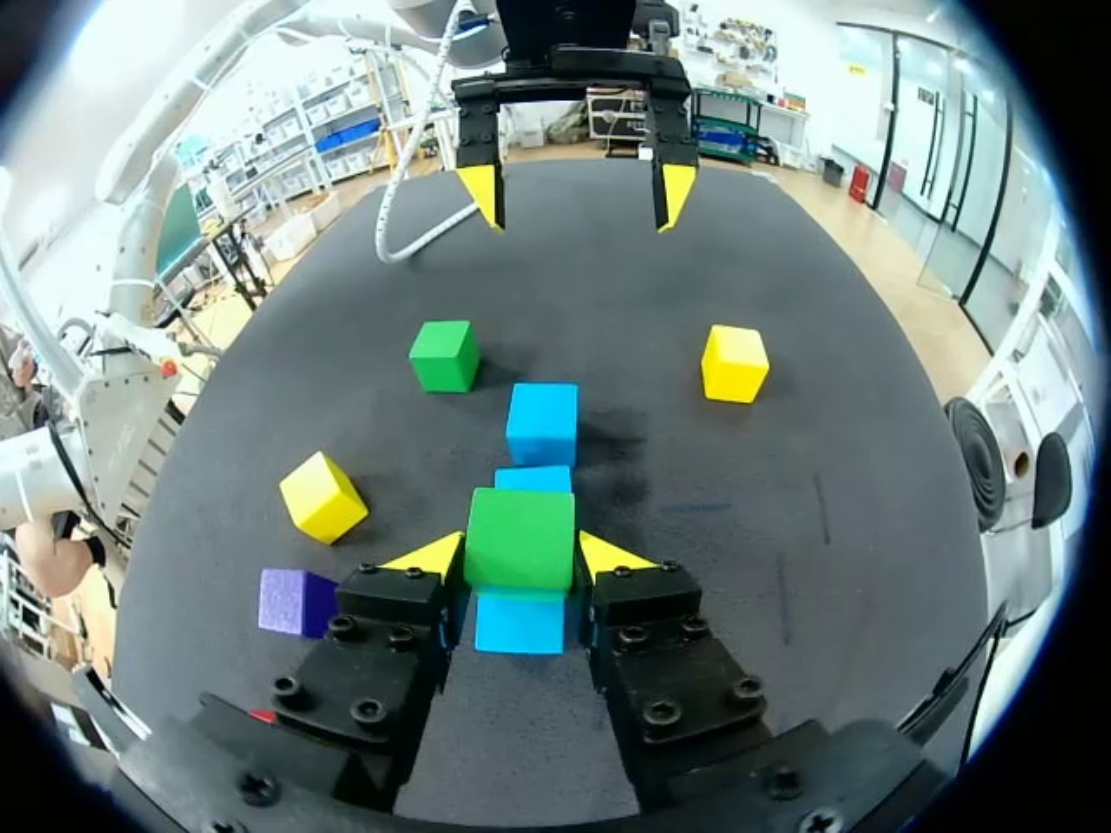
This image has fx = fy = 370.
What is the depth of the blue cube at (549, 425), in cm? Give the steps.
Physical span ~ 3.0 cm
Opposite edges: (507, 425), (577, 425)
Span in pixels = 577 - 507 = 70 px
Depth = focal length * physical span / span in pixels = 370 * 3.0 / 70 = 15.9 cm
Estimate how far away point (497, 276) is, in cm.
28.2
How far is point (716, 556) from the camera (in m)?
0.138
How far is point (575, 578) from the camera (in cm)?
9.7
